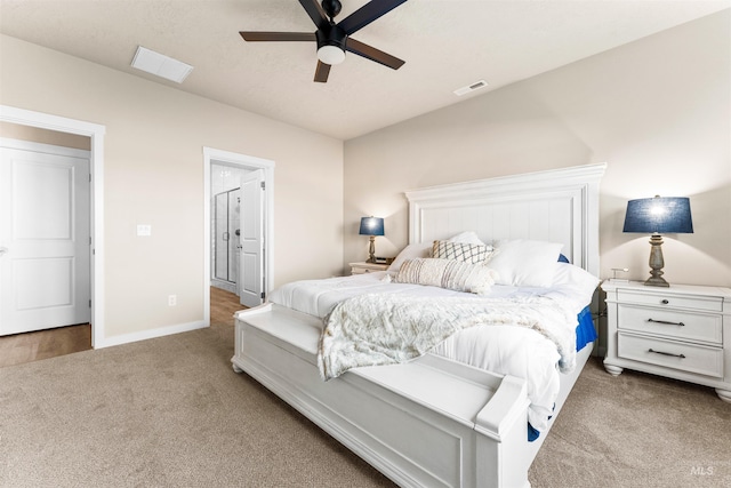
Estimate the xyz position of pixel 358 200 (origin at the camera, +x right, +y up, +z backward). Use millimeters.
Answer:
(-115, 674, -4793)

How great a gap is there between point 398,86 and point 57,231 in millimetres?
4139

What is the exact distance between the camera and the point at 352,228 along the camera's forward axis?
4.92 metres

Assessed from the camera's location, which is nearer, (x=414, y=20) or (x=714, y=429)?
(x=714, y=429)

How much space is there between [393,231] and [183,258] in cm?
261

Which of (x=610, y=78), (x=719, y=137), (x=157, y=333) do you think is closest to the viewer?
(x=719, y=137)

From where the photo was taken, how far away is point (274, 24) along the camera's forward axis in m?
2.36

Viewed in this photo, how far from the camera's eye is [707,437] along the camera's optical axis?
161cm

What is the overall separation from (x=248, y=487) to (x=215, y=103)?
3.76 meters

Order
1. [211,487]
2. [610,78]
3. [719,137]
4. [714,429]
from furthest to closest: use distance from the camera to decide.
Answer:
[610,78]
[719,137]
[714,429]
[211,487]

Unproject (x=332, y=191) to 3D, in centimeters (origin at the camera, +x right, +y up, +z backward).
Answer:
(-52, 83, -490)

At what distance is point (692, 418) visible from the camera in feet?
5.80

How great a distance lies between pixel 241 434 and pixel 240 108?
11.7 feet

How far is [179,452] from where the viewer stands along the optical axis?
1.50 meters

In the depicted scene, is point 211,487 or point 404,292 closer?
point 211,487

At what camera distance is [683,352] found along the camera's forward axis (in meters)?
2.07

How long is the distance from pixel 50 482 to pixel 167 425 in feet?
1.52

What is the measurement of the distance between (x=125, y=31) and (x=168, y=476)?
10.1ft

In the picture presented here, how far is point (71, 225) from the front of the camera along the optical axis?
3.60 m

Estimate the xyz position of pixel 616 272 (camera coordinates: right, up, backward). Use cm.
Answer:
(212, -24, -261)

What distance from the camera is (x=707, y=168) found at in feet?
7.49

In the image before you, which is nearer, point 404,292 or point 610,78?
point 404,292

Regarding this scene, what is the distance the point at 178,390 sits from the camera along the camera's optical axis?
2.09 metres
